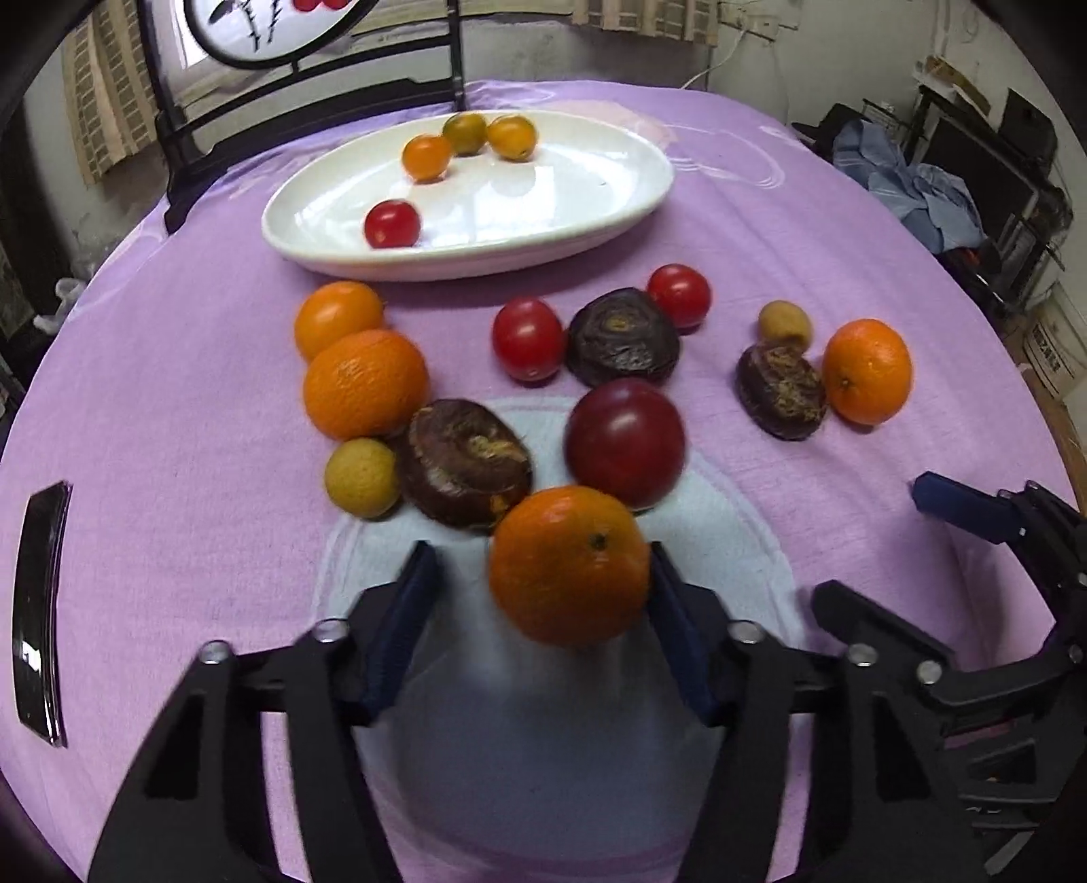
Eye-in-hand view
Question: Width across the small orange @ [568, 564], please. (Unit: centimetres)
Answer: 4.1 cm

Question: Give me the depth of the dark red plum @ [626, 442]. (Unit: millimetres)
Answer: 110 mm

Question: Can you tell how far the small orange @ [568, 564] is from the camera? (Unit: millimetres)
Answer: 93 mm

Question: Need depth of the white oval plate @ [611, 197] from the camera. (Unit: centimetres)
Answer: 22.7 cm

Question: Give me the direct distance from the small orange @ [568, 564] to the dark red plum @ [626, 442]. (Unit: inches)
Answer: 1.4 in

